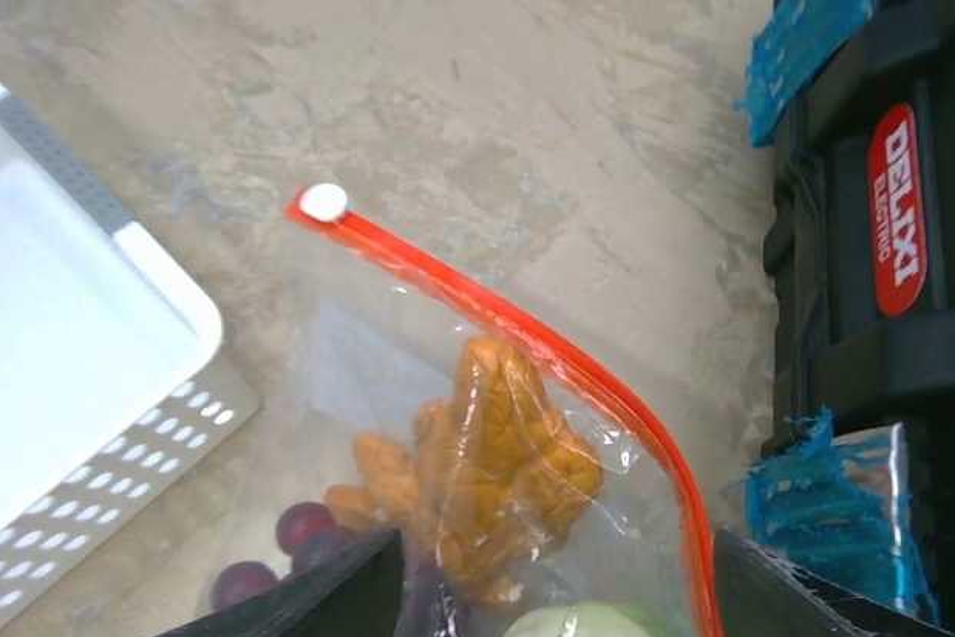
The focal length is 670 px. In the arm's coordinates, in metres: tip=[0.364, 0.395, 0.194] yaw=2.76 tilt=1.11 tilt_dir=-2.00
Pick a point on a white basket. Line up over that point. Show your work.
White basket: pixel (74, 395)
Where the gripper would land: (531, 581)
Gap right in the image ≈ -0.210 m
Gap up in the image ≈ 0.090 m
Image right, in the arm's axes = (cos(yaw), sin(yaw)) = (cos(2.76), sin(2.76)) = (-0.928, 0.372)
Image up, in the arm's axes = (-sin(yaw), cos(yaw)) = (-0.372, -0.928)
Move = gap right × image right + gap up × image up = -0.210 × (-0.928, 0.372) + 0.090 × (-0.372, -0.928) = (0.161, -0.162) m
Goal = tip + move = (0.364, 0.395) + (0.161, -0.162) = (0.525, 0.233) m
Distance to move = √(0.161² + (-0.162)²) = 0.228 m
Lined up before the move (within 0.02 m)? 0.228 ≥ 0.02, so no
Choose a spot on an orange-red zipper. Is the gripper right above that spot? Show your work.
Orange-red zipper: pixel (566, 362)
Where the gripper would land: (531, 581)
Gap right in the image ≈ 0.008 m
Gap up in the image ≈ 0.064 m
Image right, in the arm's axes = (cos(yaw), sin(yaw)) = (cos(2.76), sin(2.76)) = (-0.928, 0.372)
Image up, in the arm's axes = (-sin(yaw), cos(yaw)) = (-0.372, -0.928)
Move = gap right × image right + gap up × image up = 0.008 × (-0.928, 0.372) + 0.064 × (-0.372, -0.928) = (-0.031, -0.056) m
Goal = tip + move = (0.364, 0.395) + (-0.031, -0.056) = (0.333, 0.339) m
Distance to move = √((-0.031)² + (-0.056)²) = 0.064 m
Lined up (within 0.02 m)? 0.064 ≥ 0.02, so no
